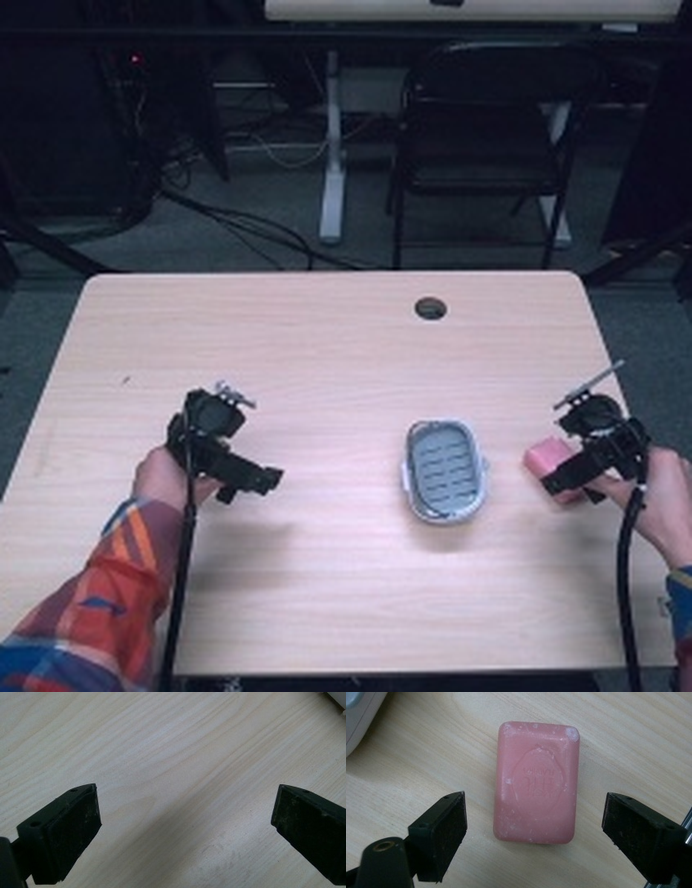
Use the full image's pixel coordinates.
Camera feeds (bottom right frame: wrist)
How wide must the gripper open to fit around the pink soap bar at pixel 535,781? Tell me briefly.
The breadth of the pink soap bar at pixel 535,781 is about 5.2 centimeters.
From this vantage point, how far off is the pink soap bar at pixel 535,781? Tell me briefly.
Looking through the camera, the pink soap bar at pixel 535,781 is about 11.4 centimeters away.
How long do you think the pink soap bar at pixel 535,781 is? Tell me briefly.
At its longest, the pink soap bar at pixel 535,781 measures roughly 7.7 centimeters.
